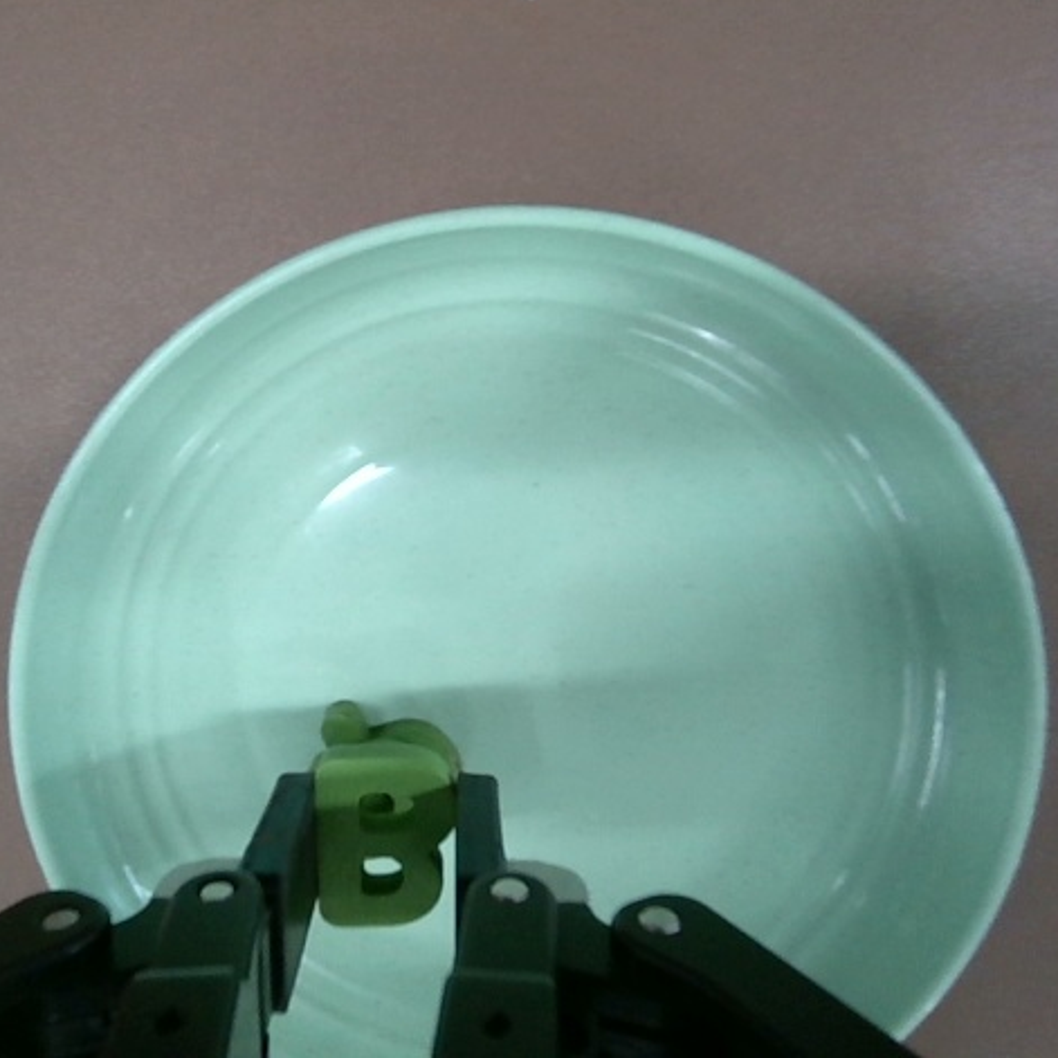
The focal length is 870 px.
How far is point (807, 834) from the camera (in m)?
0.190
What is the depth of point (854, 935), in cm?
18.3
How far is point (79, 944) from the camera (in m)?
0.106
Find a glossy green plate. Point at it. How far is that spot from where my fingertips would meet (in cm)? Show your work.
Where the fingertips would meet: pixel (383, 857), depth ≈ 16.4 cm
Glossy green plate: pixel (558, 484), depth ≈ 18.2 cm
Ahead = object depth - fingertip depth = 18.2 - 16.4 = 1.8 cm
Right of the fingertips ≈ 3.5 cm
Down from the fingertips ≈ -7.2 cm
Straight-line distance = √(ahead² + right² + down²) = √(1.8² + 3.5² + (-7.2)²) = 8.2 cm
